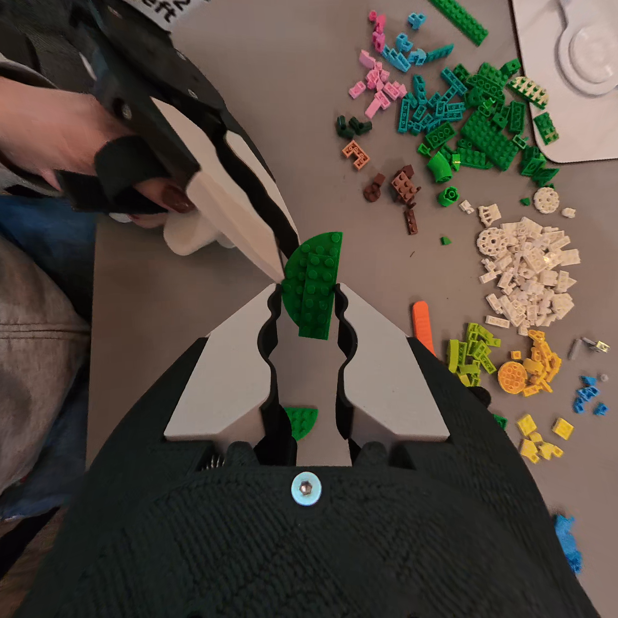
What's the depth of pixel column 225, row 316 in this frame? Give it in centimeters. By my estimate, pixel column 225, row 316 is 23.2 cm from the camera.
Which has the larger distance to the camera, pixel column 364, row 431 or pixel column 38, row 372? Comparing pixel column 364, row 431 with pixel column 38, row 372, the object at greater depth is pixel column 38, row 372.
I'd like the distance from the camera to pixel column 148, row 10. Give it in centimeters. Looking through the camera, pixel column 148, row 10 is about 14.0 cm away.
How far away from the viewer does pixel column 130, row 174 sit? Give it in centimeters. Pixel column 130, row 174 appears at a camera distance of 13.4 cm.
